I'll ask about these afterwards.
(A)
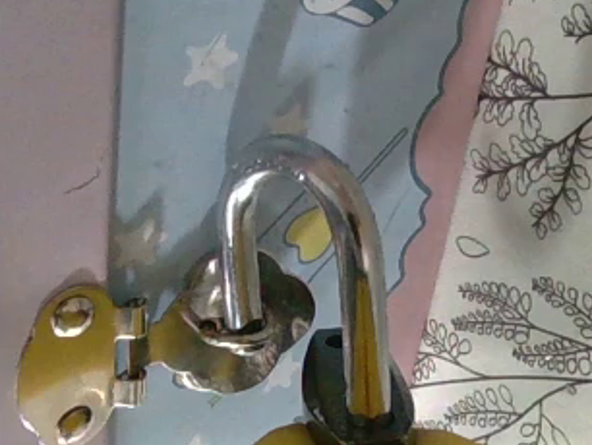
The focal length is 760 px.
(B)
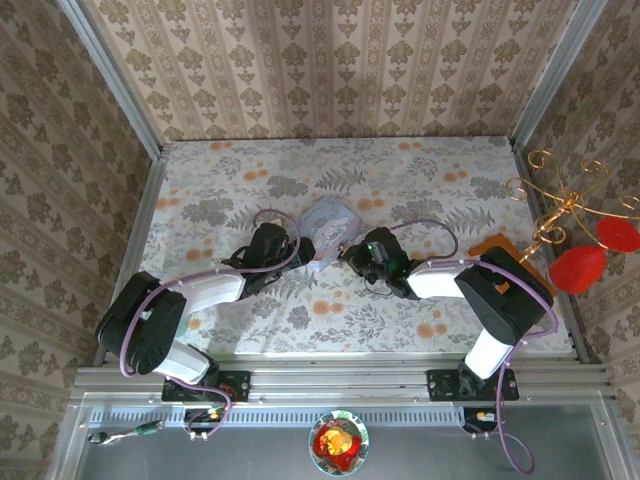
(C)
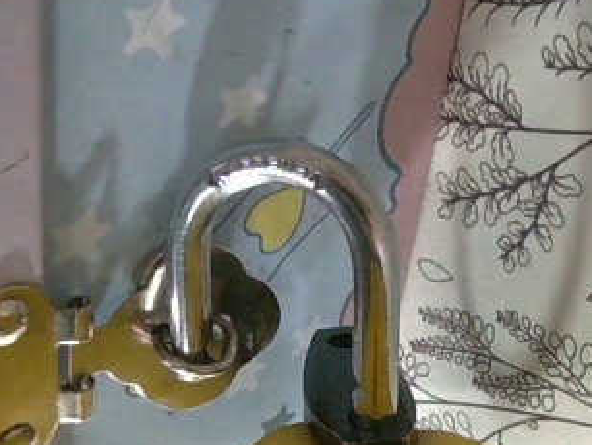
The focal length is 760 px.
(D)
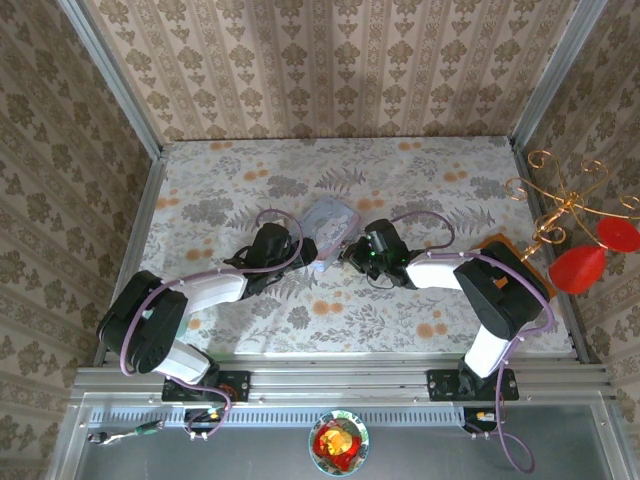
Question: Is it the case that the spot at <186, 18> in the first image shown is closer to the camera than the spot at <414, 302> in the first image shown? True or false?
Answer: true

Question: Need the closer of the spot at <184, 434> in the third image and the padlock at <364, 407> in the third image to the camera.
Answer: the padlock at <364, 407> in the third image

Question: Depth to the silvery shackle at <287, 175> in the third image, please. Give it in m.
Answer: 0.08m

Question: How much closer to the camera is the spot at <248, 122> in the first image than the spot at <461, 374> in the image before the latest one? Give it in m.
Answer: 0.03m

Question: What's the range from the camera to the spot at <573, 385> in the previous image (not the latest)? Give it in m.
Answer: 0.10m

